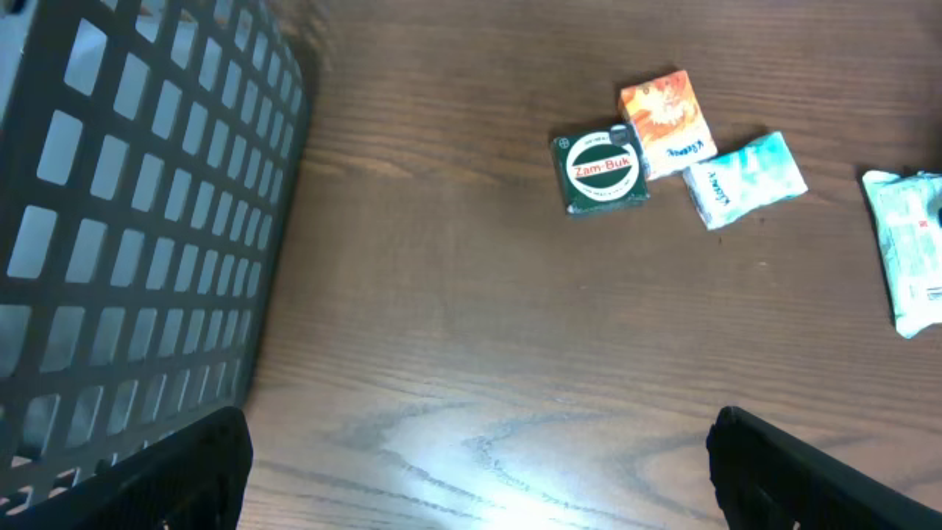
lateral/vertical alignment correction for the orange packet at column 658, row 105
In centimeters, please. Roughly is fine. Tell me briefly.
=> Adjust 14cm right and 2cm up.
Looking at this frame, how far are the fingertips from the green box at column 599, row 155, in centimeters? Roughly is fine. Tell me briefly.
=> My estimate: 32cm.
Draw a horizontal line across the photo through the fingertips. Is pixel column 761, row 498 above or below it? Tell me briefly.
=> In the photo, pixel column 761, row 498 is below the fingertips.
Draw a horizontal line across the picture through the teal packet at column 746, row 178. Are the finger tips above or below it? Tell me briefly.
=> The finger tips appear below the teal packet at column 746, row 178 in the picture.
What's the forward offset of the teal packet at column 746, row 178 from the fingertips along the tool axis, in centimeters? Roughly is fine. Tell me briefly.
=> 28cm ahead.
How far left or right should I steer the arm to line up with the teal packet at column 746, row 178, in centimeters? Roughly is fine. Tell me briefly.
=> 20cm right, roughly.
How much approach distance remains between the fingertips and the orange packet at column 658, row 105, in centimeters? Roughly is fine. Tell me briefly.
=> That'd be 32cm.
